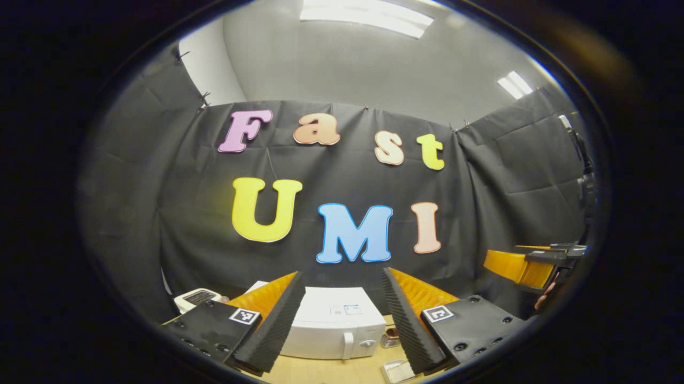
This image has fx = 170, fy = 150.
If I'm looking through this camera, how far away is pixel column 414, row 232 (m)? approx. 0.840 m
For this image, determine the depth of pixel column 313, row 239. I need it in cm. approx. 75.2 cm
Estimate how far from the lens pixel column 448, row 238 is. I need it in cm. approx. 84.2 cm
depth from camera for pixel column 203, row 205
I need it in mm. approx. 643 mm
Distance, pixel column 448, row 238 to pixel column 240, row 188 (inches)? approx. 46.2 in
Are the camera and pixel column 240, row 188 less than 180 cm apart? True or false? true
